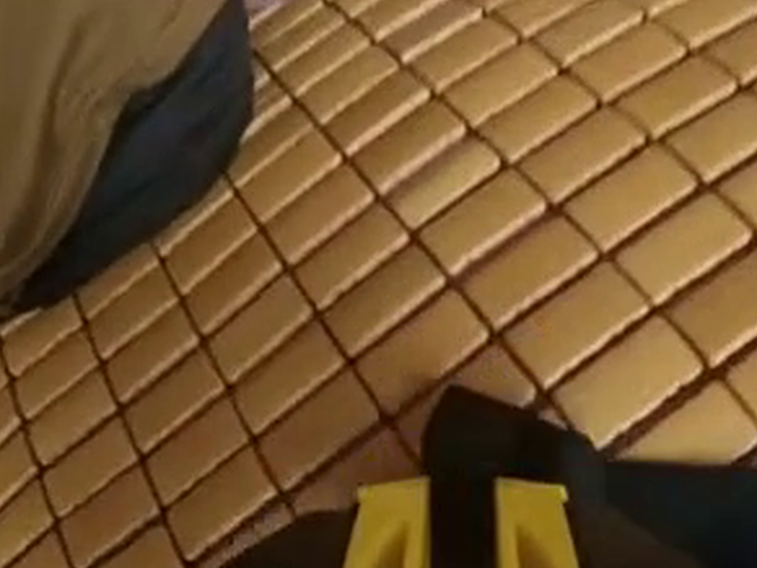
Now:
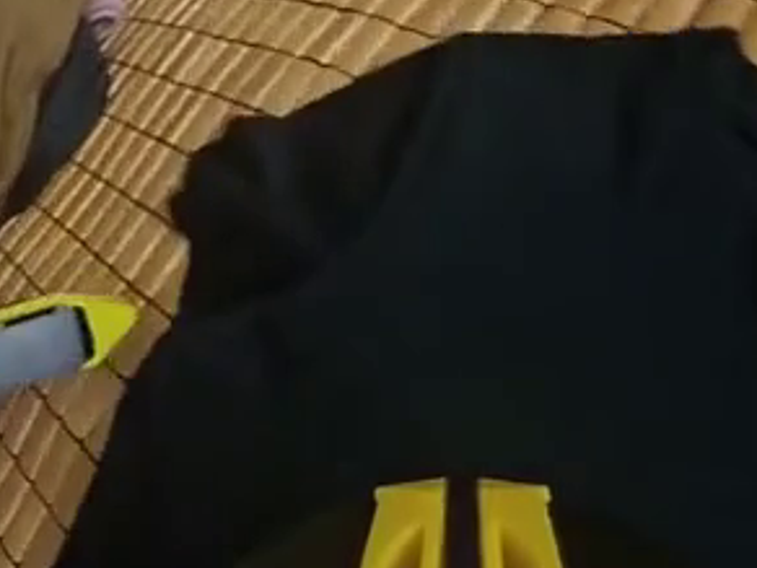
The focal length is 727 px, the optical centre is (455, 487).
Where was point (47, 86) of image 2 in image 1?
[136, 107]
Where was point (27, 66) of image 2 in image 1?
[103, 65]
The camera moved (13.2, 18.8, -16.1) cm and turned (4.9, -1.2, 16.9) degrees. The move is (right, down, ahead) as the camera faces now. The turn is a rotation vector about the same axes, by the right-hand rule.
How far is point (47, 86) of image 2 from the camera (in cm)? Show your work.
In image 1: (136, 107)
Lens distortion: too large to triangulate
Depth by eye ≈ 39.7 cm
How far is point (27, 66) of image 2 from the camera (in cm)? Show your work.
In image 1: (103, 65)
Lens distortion: too large to triangulate
Depth by eye ≈ 37.9 cm
